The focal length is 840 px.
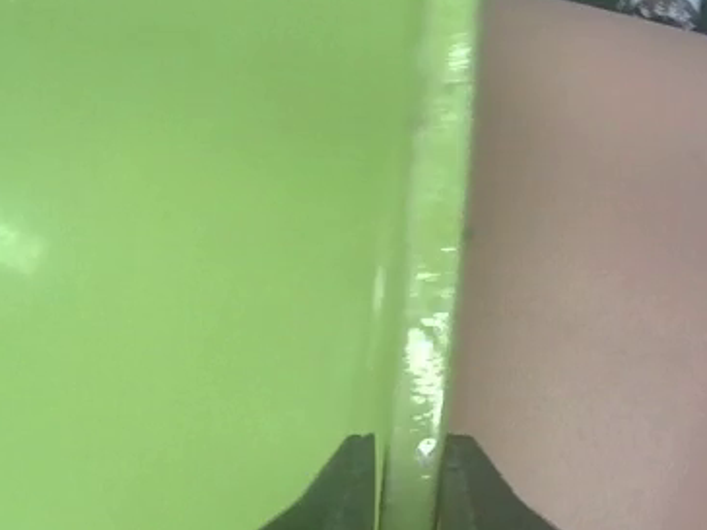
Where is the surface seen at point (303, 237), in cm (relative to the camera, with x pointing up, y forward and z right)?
(0.7, 22.4, -1.2)

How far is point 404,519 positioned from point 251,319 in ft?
0.347

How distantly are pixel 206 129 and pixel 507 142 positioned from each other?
0.271 feet

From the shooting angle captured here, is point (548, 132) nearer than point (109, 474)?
No

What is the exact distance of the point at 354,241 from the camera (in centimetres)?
22.1

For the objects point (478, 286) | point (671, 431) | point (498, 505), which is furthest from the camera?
point (478, 286)

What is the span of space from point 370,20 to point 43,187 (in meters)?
0.101

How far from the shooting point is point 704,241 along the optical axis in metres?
0.213

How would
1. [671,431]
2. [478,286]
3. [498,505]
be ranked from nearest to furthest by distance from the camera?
[498,505]
[671,431]
[478,286]

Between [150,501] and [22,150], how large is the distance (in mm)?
107

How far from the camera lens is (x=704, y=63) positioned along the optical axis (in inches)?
9.42

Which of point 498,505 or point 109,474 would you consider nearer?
point 498,505

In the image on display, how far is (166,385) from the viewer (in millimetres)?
217

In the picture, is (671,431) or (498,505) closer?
(498,505)

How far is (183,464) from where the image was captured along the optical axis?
0.688 ft

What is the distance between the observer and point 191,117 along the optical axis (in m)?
0.240

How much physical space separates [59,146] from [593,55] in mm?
153

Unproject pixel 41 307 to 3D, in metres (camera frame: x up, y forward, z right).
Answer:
(-0.012, 0.230, -0.082)

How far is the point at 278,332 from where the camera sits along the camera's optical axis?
216 mm

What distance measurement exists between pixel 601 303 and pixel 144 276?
0.119 meters

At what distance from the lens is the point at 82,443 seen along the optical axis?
216 mm

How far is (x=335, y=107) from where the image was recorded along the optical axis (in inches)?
9.20

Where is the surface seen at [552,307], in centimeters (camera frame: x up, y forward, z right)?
(-1.1, 21.4, 5.2)
